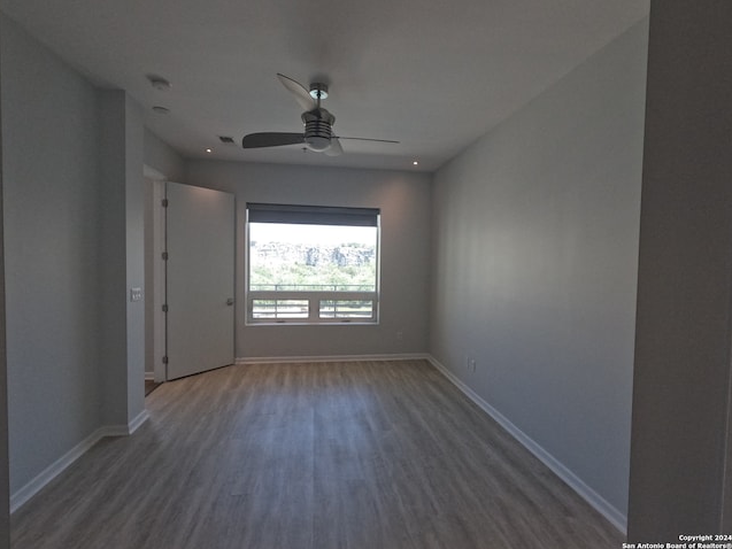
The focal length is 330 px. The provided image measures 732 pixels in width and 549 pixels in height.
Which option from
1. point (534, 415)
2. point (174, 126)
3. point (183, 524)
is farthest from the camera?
point (174, 126)

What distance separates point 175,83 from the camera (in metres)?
2.50

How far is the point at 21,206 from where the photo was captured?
1.95 m

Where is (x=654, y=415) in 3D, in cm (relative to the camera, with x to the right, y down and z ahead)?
(57, 28, 66)

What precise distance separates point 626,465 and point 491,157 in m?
2.62

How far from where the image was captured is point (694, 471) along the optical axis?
582mm

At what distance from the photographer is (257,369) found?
4396 mm

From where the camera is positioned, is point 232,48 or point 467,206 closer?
point 232,48

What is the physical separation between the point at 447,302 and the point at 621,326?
2459mm

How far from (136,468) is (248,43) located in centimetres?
289

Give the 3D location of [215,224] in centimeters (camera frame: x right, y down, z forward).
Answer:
(-192, -64, 425)

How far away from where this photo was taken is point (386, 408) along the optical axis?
3.29m

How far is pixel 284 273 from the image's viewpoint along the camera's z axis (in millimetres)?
4747

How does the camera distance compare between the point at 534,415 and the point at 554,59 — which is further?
the point at 534,415

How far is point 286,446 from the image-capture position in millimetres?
2587

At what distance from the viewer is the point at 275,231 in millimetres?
4680

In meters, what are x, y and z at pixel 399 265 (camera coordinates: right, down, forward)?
(0.49, -0.13, 4.91)

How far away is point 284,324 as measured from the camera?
471cm

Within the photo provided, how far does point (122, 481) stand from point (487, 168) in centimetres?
386

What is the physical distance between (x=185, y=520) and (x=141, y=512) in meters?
0.28

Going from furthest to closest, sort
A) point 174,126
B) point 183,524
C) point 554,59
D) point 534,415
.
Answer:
point 174,126
point 534,415
point 554,59
point 183,524

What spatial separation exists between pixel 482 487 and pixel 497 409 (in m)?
1.08

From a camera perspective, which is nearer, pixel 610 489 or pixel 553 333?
pixel 610 489
